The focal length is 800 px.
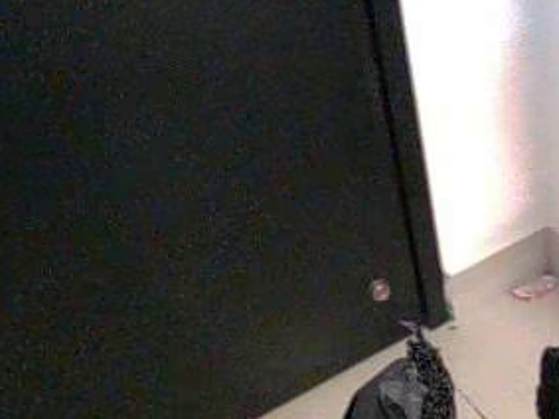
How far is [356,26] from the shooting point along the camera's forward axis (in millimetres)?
953

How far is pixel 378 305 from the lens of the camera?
1180 mm

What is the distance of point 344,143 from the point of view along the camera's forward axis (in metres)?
1.020

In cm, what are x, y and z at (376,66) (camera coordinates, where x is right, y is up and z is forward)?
(12.0, 17.4, 98.5)

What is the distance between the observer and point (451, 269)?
3.979 feet

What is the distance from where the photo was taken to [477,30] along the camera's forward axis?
102.2cm

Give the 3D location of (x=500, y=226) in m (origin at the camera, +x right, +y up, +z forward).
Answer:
(0.345, -0.025, 1.211)

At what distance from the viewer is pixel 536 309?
1.224 meters

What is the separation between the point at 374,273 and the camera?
114.6 centimetres

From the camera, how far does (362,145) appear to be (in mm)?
1032

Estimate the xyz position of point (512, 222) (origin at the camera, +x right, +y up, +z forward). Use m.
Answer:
(0.365, -0.019, 1.217)

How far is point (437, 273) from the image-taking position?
1.188 m
